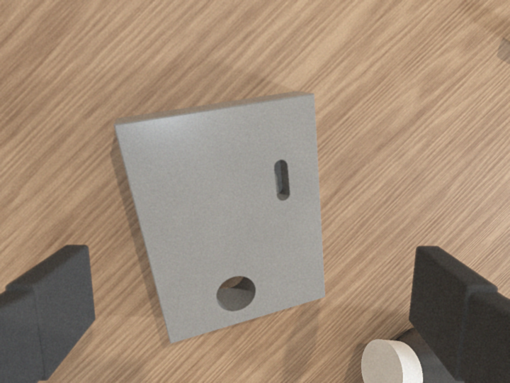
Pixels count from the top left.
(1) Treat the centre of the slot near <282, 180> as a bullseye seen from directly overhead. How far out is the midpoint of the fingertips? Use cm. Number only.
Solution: 3.2
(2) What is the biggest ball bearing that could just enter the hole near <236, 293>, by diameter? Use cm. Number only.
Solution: 1.7
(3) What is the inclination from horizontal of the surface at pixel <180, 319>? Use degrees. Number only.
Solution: 0
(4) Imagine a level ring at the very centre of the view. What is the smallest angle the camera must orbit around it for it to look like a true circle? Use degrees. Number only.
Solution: 25
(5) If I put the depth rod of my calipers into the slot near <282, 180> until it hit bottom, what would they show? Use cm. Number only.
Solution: 0.9
